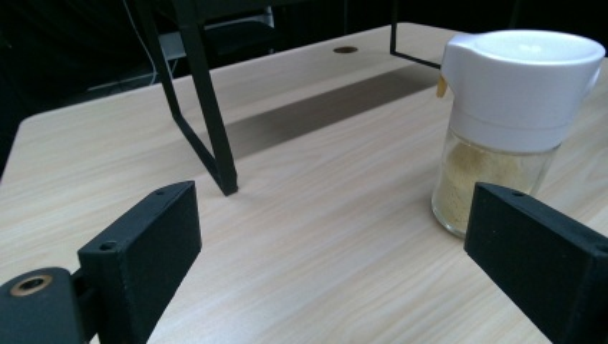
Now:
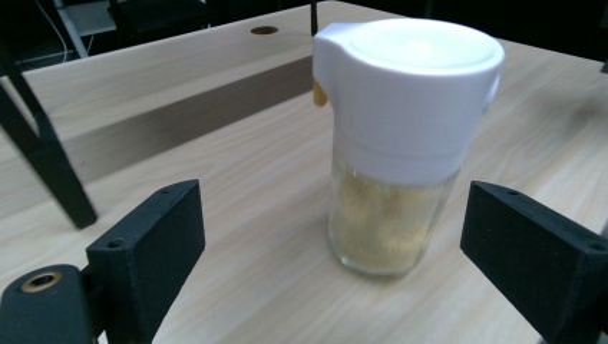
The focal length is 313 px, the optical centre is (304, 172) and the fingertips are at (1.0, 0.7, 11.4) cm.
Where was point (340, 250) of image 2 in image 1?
[445, 217]
